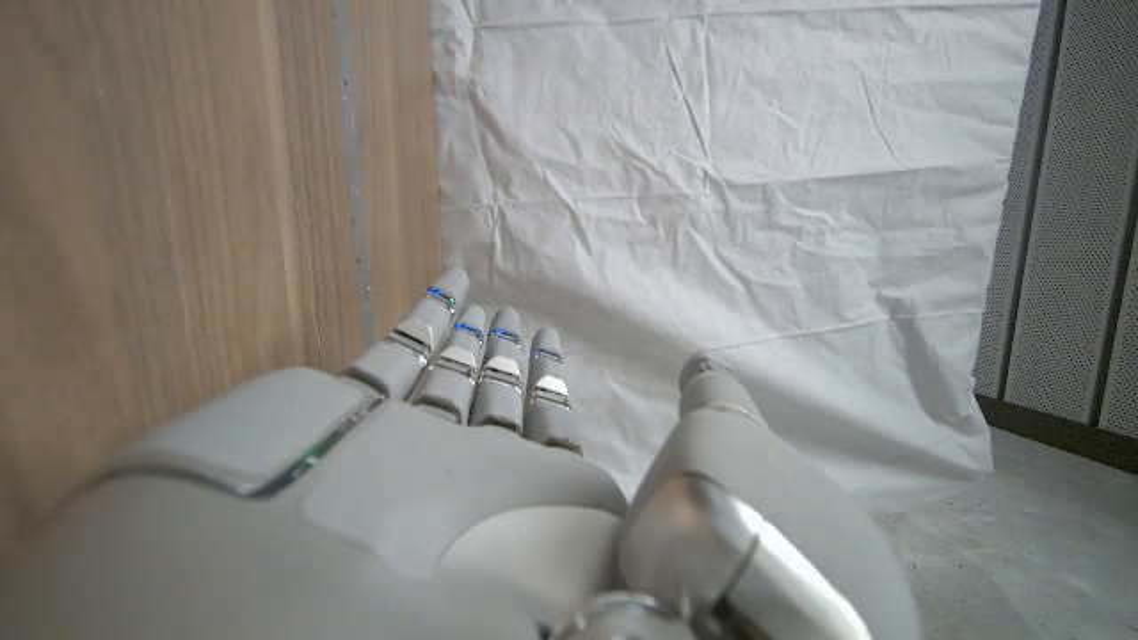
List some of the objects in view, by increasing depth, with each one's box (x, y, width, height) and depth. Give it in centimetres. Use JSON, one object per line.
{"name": "wooden panel", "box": [347, 0, 94, 334], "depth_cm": 34.6}
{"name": "white fabric sheet", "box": [434, 0, 604, 510], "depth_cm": 55.9}

